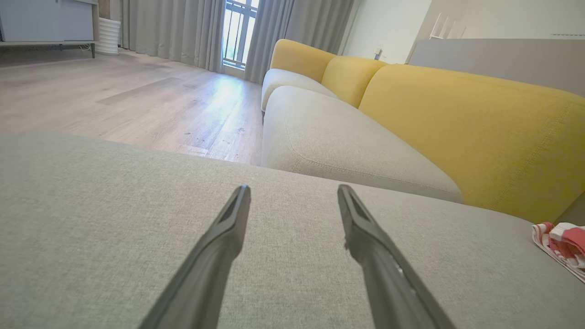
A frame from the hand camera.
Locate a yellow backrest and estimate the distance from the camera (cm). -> 457,128, 75.6 centimeters
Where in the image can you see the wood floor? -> 137,96
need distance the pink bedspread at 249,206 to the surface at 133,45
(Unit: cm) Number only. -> no pink bedspread in this image
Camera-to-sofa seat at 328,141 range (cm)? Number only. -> 60.0
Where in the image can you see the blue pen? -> blue pen not found
